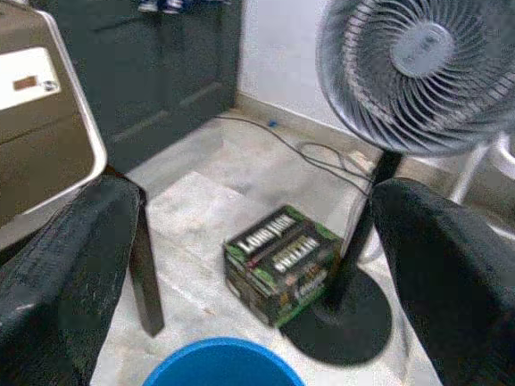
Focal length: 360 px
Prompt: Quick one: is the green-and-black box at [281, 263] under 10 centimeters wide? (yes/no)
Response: No.

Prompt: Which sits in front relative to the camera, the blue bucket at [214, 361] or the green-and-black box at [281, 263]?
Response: The blue bucket.

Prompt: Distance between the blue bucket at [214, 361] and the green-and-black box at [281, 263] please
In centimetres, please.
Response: Approximately 27.7 centimeters.

